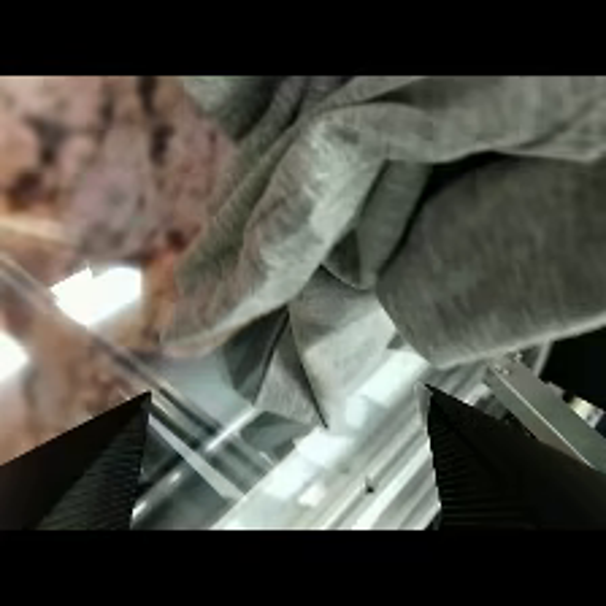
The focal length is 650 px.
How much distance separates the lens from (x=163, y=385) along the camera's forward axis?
231 millimetres

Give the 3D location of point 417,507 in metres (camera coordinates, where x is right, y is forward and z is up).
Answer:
(0.109, 0.522, -0.156)

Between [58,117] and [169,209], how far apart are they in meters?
0.047

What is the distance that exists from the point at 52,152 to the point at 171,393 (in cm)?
10.9

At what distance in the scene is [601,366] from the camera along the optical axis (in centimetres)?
57.1

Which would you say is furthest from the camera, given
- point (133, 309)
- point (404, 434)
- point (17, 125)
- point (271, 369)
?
point (404, 434)

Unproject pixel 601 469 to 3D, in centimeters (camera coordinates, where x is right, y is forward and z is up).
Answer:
(20.0, 40.7, -9.8)

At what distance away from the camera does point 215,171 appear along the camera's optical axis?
0.648ft

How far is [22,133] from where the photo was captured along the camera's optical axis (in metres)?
0.146

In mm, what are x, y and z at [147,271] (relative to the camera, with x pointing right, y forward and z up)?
(-41, 196, 12)

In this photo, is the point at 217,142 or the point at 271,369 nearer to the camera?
the point at 217,142

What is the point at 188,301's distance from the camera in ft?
0.703

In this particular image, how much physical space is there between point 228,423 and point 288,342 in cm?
4.3

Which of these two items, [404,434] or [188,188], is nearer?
[188,188]

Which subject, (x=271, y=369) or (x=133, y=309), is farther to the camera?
(x=271, y=369)

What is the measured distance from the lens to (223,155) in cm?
19.7

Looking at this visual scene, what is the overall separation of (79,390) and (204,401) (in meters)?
0.068

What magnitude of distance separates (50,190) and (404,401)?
1.040 ft

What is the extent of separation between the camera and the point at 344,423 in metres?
0.370

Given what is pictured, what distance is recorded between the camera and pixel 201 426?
264mm

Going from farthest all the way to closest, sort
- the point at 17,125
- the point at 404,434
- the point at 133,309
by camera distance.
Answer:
the point at 404,434
the point at 133,309
the point at 17,125

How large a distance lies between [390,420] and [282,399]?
144 millimetres

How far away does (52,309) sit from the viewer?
0.572ft
